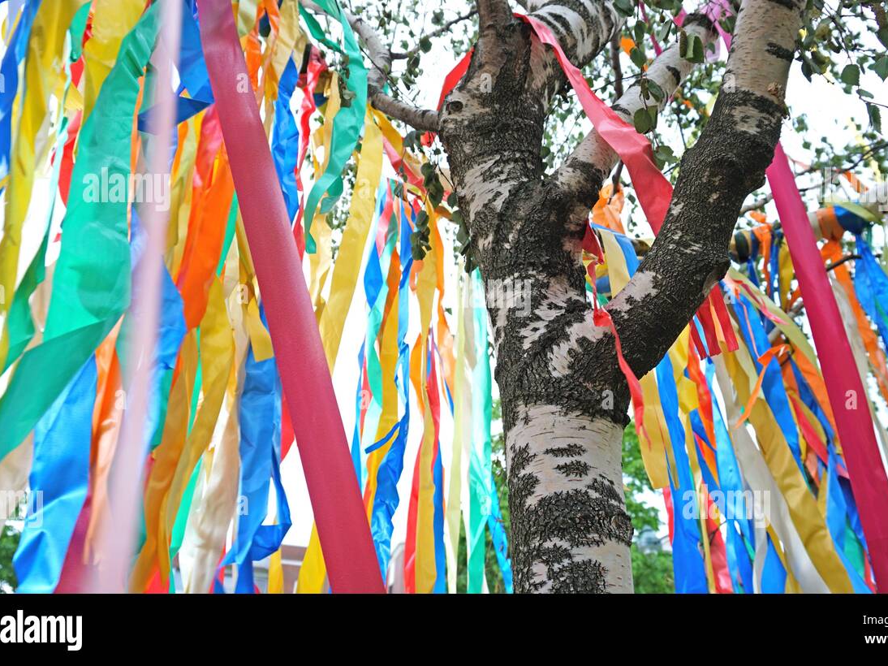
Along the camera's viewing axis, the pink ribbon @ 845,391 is 1.5m out.
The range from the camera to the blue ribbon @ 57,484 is 1.2m.
